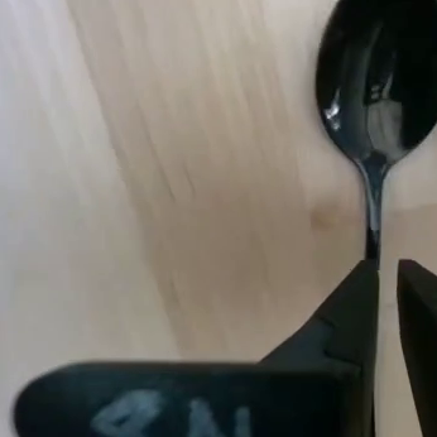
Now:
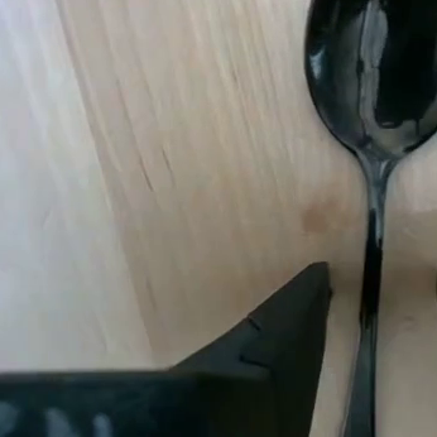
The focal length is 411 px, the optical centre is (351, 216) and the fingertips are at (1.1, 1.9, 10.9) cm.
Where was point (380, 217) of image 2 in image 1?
[378, 216]
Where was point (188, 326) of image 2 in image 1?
[212, 323]
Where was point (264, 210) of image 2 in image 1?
[275, 214]
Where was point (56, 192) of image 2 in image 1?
[79, 203]
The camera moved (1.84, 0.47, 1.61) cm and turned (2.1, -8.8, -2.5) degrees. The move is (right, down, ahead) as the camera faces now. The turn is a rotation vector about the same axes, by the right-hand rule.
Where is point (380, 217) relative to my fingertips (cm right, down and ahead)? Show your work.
Same point in image 1: (378, 216)
Lens distortion: small
Without the rotation = (378, 216) rotated by (-2.1, 8.8, 2.5) degrees = (442, 234)
Disparity in x = 442 − 380 = 62 px
Pixels from centre = 442 − 351 = 91 px
Depth = (focal length × move right − pixels from centre × move ahead) / disparity = (411 × 1.84 − 91 × 1.61) / 62 = (756.24 − 146.51) / 62 = 609.73 / 62 = 9.8 cm
Right of the camera = (x − centre x) × depth / focal length = (380 − 351) × 9.8 / 411 = 0.7 cm
Down from the camera = (y − centre y) × depth / focal length = (217 − 216) × 9.8 / 411 = 0.0 cm
Offset = (right, down, depth) − fingertips = (0.7, 0.0, 9.8) − (1.1, 1.9, 10.9) = (-0.4, -1.9, -1.1) cm
Would closing now pinch that exact spot? no
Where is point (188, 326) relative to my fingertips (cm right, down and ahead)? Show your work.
Same point in image 1: (212, 323)
Lens distortion: small
Without the rotation = (212, 323) rotated by (-2.1, 8.8, 2.5) degrees = (274, 330)
Disparity in x = 274 − 188 = 86 px
Pixels from centre = 274 − 351 = -77 px
Depth = (focal length × move right − pixels from centre × move ahead) / disparity = (411 × 1.84 − (-77) × 1.61) / 86 = (756.24 − (-123.97)) / 86 = 880.21 / 86 = 10.2 cm
Right of the camera = (x − centre x) × depth / focal length = (188 − 351) × 10.2 / 411 = -4.0 cm
Down from the camera = (y − centre y) × depth / focal length = (326 − 216) × 10.2 / 411 = 2.7 cm
Offset = (right, down, depth) − fingertips = (-4.0, 2.7, 10.2) − (1.1, 1.9, 10.9) = (-5.1, 0.8, -0.7) cm
Would closing now pinch that exact spot? no
